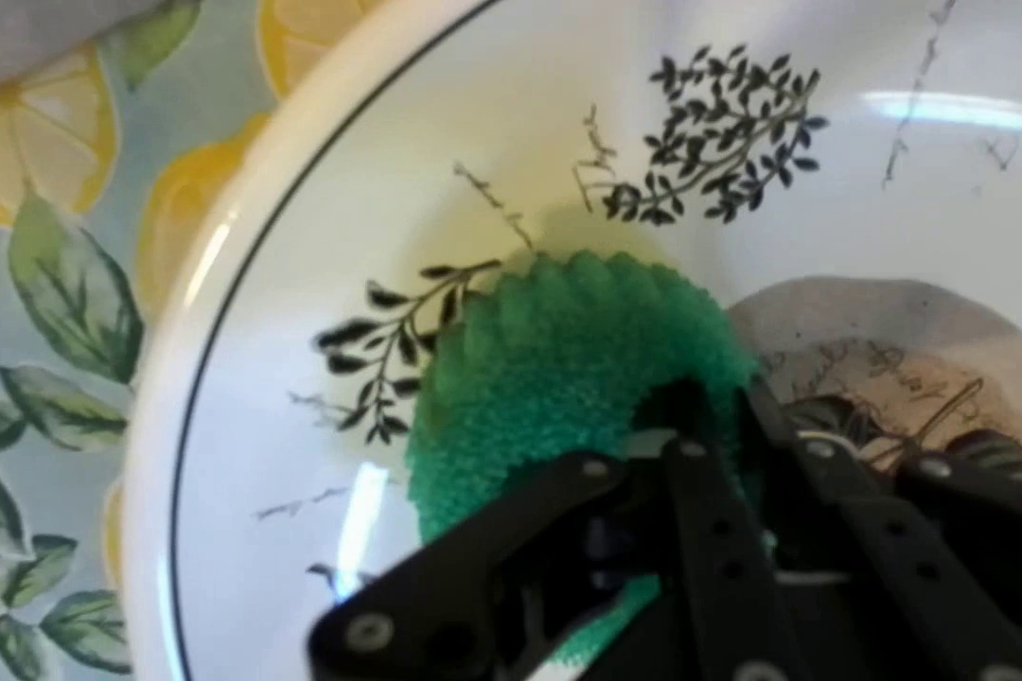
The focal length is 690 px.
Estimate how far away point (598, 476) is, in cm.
11.8
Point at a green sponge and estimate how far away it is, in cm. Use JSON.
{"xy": [590, 329], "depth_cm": 14.9}
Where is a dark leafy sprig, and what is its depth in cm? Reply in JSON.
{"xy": [732, 135], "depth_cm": 16.7}
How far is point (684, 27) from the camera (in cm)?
14.3
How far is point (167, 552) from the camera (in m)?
0.153
